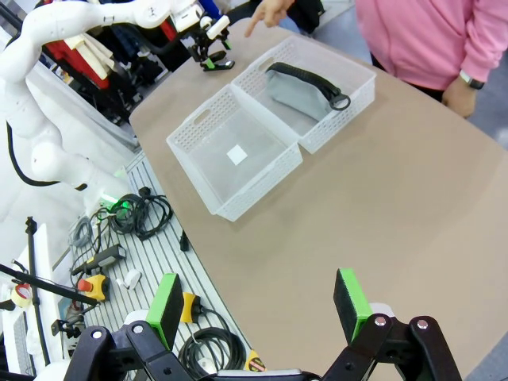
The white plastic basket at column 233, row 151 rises 7.4 cm from the work surface.
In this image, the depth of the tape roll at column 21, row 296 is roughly 87.4 cm.
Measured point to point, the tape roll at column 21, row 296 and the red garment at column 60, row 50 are 171.5 cm apart.
